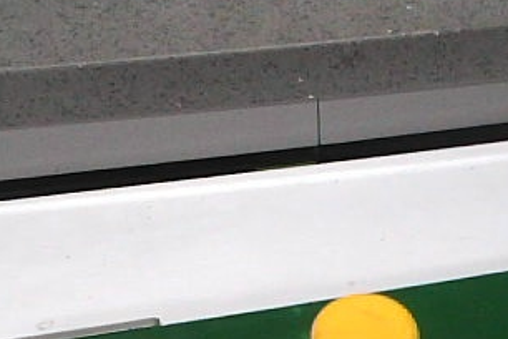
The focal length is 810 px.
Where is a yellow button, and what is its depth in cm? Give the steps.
Pixel: (364, 336)
Edges: (311, 337), (419, 337)
Size in pixels = 419 - 311 = 108 px
Actual size ≈ 3.8 cm
Depth = focal length * actual size / size in pixels = 810 * 3.8 / 108 = 28.5 cm
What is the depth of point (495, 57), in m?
0.530
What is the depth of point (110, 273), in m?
0.500
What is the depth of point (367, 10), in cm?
52.4
